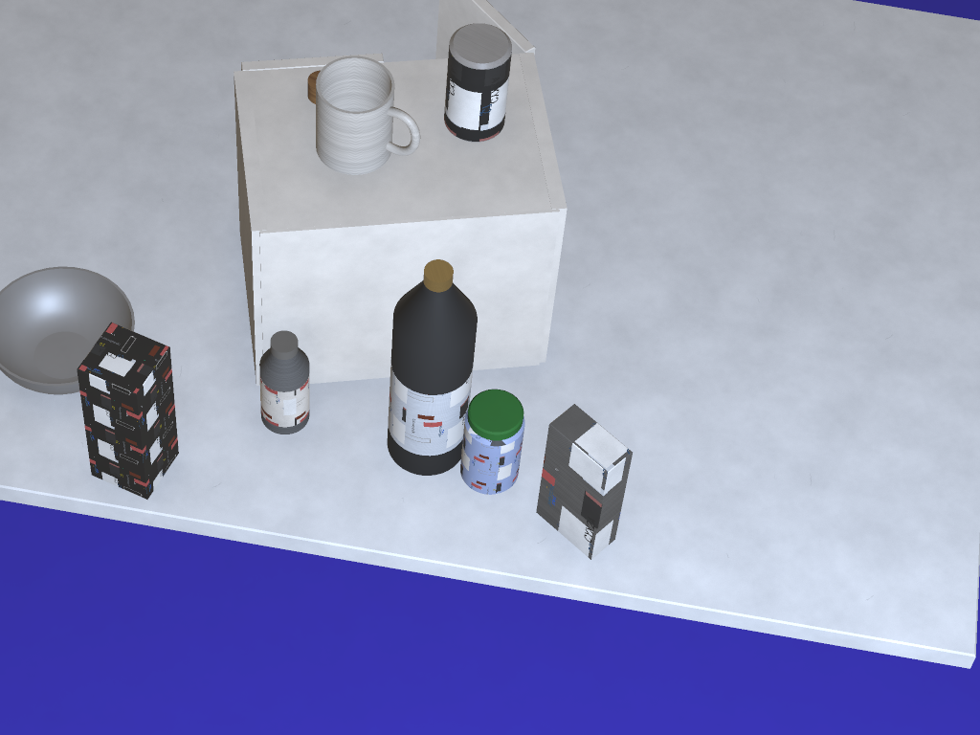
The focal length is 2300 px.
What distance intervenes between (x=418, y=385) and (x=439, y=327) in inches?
3.55

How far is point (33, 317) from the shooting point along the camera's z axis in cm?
263.5

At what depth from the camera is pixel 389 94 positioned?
94.07 inches

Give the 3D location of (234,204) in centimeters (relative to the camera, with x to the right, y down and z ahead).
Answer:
(-30.7, -19.6, 277.2)

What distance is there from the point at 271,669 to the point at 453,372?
909 millimetres

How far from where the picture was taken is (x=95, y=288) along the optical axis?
2.633m

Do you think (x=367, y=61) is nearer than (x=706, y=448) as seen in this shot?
Yes

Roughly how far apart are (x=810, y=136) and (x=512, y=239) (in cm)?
59.5

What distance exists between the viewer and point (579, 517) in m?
2.471

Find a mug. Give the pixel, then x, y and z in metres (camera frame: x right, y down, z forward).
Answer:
(358, 116), at (-0.136, -0.259, 2.374)

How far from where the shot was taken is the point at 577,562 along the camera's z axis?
2506mm

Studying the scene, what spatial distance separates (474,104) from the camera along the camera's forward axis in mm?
2433

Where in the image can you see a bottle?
[284, 385]

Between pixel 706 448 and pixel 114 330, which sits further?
pixel 706 448

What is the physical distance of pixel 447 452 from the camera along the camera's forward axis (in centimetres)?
253.3

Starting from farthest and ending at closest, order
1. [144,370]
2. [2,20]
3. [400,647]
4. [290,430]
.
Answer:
[400,647] → [2,20] → [290,430] → [144,370]

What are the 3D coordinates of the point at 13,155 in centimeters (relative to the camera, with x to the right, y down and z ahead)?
(-57.8, -25.7, 279.5)

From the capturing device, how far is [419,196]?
7.993 feet

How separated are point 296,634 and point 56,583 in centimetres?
34.6
